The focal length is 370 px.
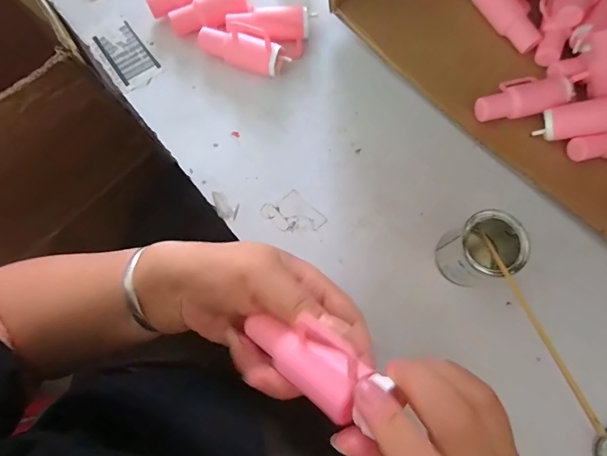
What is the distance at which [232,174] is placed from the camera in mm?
354

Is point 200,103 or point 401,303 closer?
point 401,303

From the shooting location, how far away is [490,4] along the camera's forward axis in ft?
1.198

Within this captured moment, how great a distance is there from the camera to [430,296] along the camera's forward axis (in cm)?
32.9

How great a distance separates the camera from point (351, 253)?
0.337m

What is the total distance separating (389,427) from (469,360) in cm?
20.4

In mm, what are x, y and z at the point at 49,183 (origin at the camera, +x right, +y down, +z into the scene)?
(-307, -54, 466)

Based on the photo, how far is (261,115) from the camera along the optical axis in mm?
373

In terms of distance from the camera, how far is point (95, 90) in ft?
1.398

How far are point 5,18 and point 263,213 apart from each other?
0.943 metres

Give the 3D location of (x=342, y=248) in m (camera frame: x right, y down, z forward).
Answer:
(0.036, 0.019, 0.339)

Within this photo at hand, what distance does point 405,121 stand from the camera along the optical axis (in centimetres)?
36.3

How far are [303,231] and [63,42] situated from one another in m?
0.290

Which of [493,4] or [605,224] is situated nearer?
[605,224]

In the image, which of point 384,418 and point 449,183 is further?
point 449,183

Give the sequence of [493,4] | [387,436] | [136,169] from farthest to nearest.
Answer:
[136,169] → [493,4] → [387,436]

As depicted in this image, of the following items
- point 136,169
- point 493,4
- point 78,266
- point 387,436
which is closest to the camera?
point 387,436

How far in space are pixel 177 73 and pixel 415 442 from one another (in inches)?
14.86

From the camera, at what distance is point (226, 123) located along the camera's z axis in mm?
367

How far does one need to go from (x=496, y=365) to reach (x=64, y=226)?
1.790ft

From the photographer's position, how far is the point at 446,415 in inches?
5.84

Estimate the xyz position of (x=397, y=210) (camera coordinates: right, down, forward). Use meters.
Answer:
(0.089, -0.016, 0.346)

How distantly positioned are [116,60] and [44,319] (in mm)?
260
